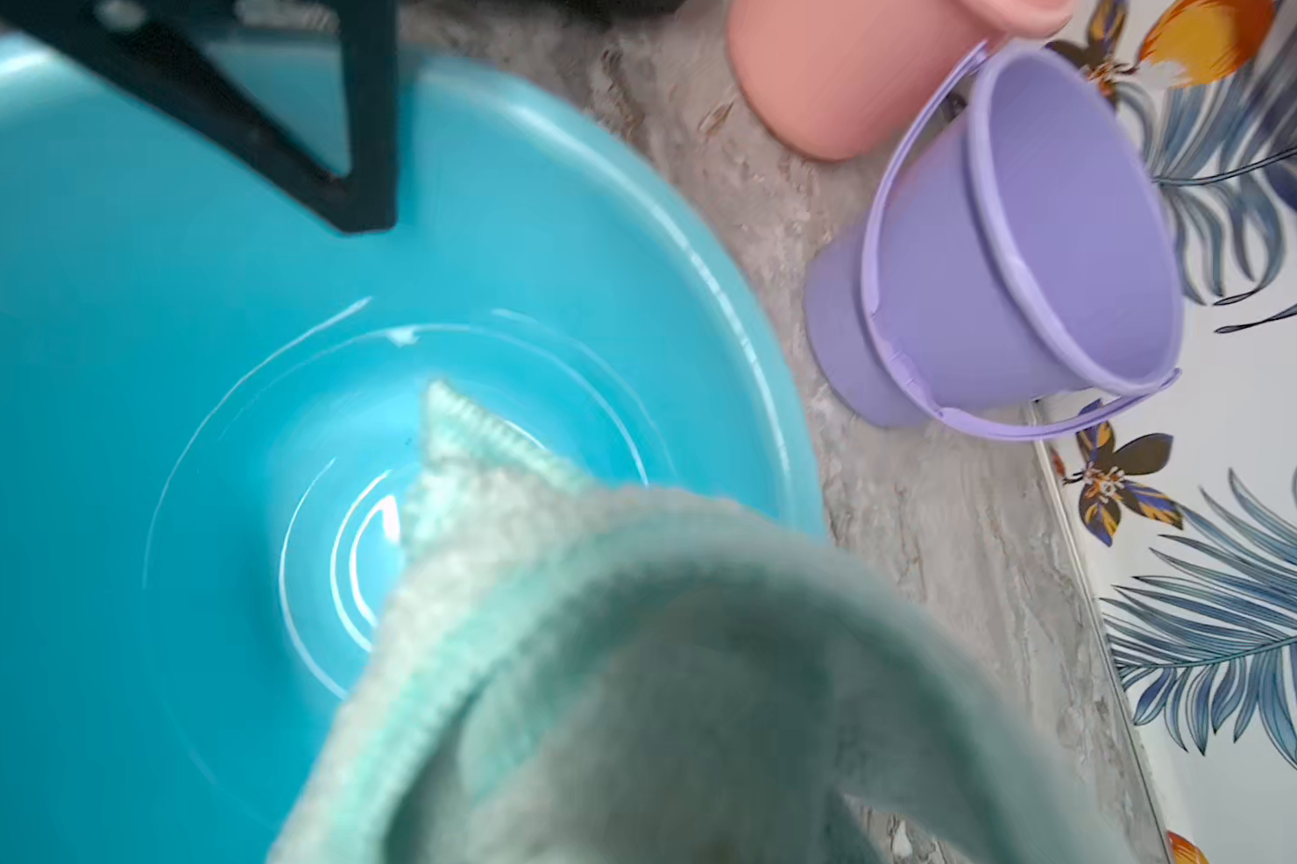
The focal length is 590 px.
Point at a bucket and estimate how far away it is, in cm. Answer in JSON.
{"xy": [999, 292], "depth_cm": 31.8}
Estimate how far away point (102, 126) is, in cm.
12.7
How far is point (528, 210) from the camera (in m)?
0.169
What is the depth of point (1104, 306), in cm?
40.5
